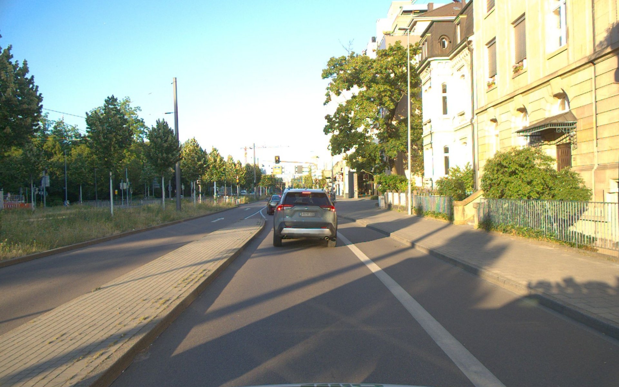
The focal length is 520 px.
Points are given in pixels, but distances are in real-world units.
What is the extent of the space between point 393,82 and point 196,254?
3542cm

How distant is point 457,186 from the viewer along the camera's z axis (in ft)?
80.4

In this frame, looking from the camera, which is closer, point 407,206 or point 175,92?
point 407,206

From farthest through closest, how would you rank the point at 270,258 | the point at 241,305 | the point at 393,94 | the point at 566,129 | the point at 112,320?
the point at 393,94 → the point at 566,129 → the point at 270,258 → the point at 241,305 → the point at 112,320

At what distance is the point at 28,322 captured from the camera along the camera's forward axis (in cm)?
694

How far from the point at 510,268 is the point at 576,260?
64.8 inches

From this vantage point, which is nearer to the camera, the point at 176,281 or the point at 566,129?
the point at 176,281

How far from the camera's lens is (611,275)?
8.78 m

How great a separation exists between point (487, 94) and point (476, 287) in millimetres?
21265

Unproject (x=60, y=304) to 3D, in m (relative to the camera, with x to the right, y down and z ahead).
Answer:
(-3.90, 1.67, 7.98)

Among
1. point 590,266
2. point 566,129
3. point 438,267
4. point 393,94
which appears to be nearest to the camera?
point 590,266

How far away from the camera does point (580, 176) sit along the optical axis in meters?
16.4

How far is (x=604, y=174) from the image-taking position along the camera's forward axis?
16934mm

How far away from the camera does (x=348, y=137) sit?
44.1 metres

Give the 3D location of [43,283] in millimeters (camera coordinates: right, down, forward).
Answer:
(-5079, 1662, 9732)

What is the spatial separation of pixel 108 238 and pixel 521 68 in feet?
61.6

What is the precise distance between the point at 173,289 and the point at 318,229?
6566 mm

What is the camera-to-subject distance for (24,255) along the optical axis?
42.5 feet

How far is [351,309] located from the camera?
703 centimetres

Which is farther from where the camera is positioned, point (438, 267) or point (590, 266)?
point (438, 267)

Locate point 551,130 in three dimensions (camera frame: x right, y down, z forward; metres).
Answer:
(9.54, -2.29, 20.92)

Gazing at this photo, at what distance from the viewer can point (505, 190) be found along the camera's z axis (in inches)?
651

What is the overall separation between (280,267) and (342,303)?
3.65 metres
